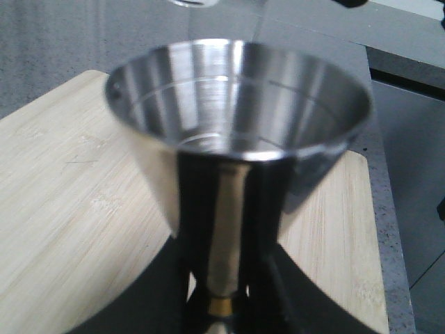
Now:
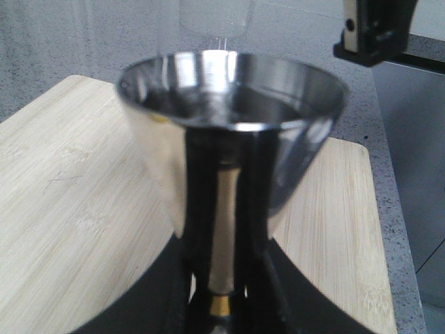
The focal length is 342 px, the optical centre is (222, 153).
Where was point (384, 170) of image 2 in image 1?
[381, 180]
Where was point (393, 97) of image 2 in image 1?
[391, 118]
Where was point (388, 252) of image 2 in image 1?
[382, 253]
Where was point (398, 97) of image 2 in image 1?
[396, 119]
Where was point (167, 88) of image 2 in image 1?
moved
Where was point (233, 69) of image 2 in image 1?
moved
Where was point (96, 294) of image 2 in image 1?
[109, 266]
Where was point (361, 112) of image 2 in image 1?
hidden
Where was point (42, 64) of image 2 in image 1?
[60, 58]
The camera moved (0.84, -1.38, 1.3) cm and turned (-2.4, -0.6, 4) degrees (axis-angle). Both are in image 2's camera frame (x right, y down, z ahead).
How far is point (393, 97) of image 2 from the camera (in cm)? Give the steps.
Match in image 1: (391, 118)
Lens distortion: small
Without the rotation = (391, 118) rotated by (2.4, 0.6, -4) degrees = (393, 91)
Parallax in y = 91 - 97 = -6 px, too small to triangulate
Estimated depth ≈ 74.6 cm
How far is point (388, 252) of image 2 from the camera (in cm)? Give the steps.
Match in image 1: (382, 253)
Lens distortion: small
Without the rotation = (382, 253) rotated by (2.4, 0.6, -4) degrees = (391, 227)
Parallax in y = 227 - 252 = -25 px
Pixels from centre = 227 - 153 = 74 px
Depth = (focal length · move down - pixels from centre · move ahead) / parallax = (342 · (-1.38) - 74 · 1.3) / (-25) = (-471.96 - 96.2) / (-25) = -568.16 / (-25) = 22.7 cm
